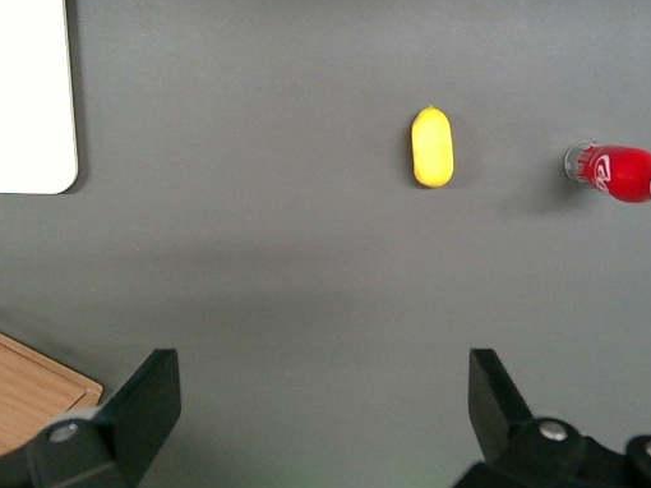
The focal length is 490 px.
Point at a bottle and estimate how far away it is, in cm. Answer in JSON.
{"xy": [628, 173], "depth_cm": 43.6}
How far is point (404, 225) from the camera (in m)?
0.583
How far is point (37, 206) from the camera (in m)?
0.598
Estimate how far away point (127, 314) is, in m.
0.617
